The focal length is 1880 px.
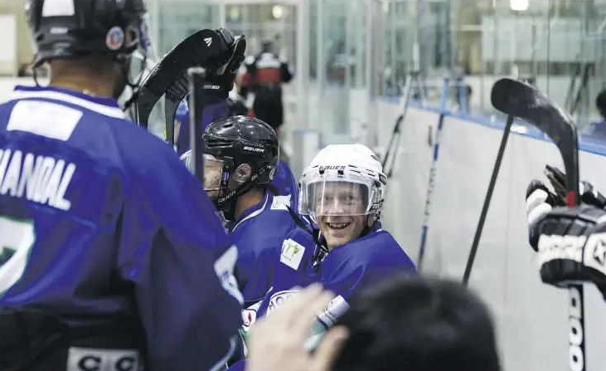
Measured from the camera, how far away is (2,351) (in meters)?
2.98

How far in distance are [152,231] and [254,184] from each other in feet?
9.71

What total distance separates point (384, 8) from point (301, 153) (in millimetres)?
1603

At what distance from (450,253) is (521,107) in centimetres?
653

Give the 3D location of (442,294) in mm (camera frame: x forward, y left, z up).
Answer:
(1745, -129, -101)

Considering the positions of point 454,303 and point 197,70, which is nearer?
point 454,303

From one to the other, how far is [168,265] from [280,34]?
17839 mm

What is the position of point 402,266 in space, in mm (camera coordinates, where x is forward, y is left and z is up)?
(4236, -224, -183)

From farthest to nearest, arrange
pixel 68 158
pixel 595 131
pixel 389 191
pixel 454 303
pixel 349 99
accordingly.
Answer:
pixel 349 99 > pixel 389 191 > pixel 595 131 > pixel 68 158 > pixel 454 303

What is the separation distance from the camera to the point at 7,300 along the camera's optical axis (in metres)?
2.98

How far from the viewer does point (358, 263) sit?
427 centimetres

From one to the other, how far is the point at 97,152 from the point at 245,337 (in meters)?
2.19

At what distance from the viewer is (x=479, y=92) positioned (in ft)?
31.6

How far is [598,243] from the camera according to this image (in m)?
2.63

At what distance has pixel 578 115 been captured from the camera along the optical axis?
254 inches

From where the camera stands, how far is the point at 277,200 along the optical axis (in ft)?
18.9

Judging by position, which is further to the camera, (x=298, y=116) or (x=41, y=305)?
(x=298, y=116)

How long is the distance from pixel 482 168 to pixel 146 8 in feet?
16.4

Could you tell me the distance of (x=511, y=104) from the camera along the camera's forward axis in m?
3.10

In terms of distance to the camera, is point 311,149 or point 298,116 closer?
point 311,149

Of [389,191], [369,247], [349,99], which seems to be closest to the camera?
[369,247]

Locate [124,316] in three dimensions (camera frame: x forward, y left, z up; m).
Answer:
(3.04, 0.29, -0.21)

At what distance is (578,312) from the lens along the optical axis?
298 centimetres
